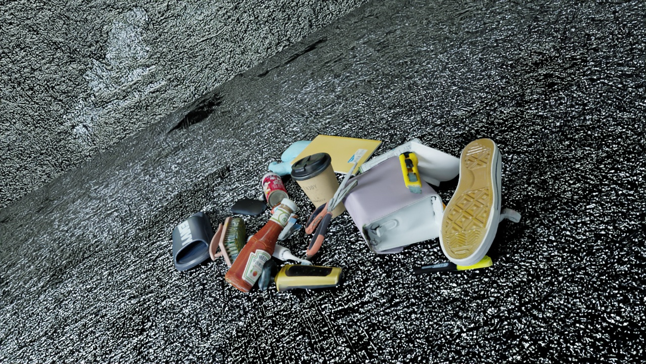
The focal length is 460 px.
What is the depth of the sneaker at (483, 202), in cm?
74.5
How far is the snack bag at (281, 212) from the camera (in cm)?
108.8
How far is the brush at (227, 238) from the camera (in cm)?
107.4
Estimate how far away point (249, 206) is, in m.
1.205
